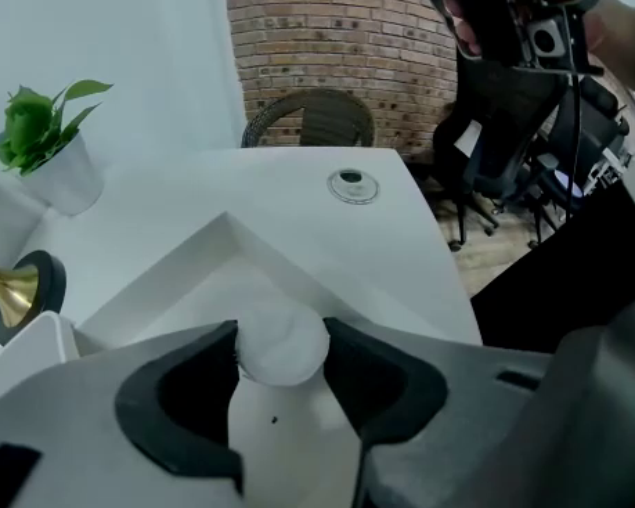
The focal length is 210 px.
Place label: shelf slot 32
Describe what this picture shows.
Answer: A gripper holds a round white object above a white table with a potted plant on it, with chairs and a brick wall in the background.
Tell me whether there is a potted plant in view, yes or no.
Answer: Yes, on the left.
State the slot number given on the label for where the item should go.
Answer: The item should go in shelf slot 32.
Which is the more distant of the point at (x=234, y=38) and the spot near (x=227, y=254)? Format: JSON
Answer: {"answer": "point at (x=234, y=38)"}
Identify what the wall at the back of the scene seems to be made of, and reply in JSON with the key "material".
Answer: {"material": "brick"}
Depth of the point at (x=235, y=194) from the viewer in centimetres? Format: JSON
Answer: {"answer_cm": 23.6}
